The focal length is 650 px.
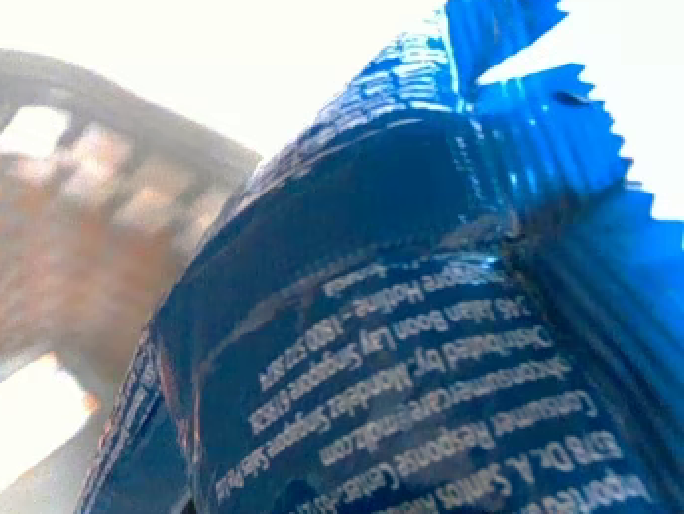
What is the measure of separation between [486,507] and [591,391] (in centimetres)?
1.6

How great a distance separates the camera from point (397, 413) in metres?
0.065

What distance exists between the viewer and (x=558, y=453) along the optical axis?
0.208 ft

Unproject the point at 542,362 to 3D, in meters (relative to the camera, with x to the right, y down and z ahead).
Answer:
(0.020, 0.011, 0.068)

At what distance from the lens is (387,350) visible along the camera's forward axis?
6.8 cm

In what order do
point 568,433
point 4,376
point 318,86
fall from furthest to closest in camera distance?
point 318,86, point 4,376, point 568,433

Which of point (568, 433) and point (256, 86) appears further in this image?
point (256, 86)

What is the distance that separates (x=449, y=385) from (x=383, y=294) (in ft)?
0.039

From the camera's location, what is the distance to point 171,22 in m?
0.483

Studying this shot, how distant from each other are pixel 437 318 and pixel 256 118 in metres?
0.474

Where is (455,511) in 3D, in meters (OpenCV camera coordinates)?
(0.011, 0.024, 0.062)

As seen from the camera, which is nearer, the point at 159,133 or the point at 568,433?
the point at 568,433

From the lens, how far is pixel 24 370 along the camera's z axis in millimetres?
432

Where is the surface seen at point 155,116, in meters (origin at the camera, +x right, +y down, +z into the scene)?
(-0.094, -0.070, 0.317)

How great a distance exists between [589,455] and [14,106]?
1.067 ft

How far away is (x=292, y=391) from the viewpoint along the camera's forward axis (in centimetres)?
7.0

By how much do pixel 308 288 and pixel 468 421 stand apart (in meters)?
0.022

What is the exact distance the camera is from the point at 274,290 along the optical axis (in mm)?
76

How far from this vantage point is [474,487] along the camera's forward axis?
0.062 meters

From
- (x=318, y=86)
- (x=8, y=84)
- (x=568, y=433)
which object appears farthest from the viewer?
(x=318, y=86)

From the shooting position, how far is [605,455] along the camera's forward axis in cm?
6.4

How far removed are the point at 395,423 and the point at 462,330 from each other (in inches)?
0.47

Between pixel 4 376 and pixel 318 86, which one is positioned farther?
pixel 318 86
